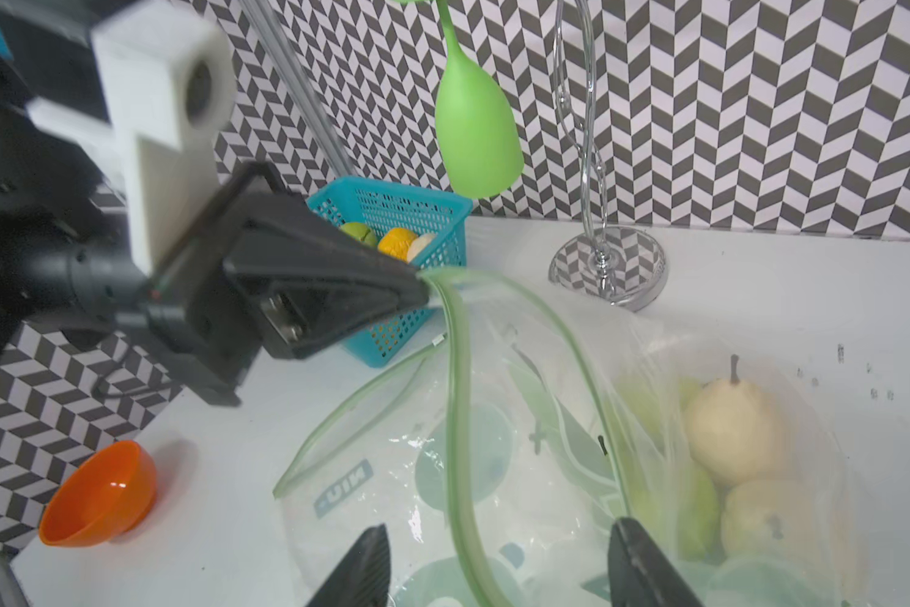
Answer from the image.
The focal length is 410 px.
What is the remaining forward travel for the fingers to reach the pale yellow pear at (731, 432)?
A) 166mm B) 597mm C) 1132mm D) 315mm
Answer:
A
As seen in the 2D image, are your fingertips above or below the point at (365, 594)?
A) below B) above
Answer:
B
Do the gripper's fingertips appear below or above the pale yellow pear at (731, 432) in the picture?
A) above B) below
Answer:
B
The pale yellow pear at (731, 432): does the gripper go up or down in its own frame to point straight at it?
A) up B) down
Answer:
B
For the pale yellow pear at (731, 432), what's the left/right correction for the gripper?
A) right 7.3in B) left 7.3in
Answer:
A
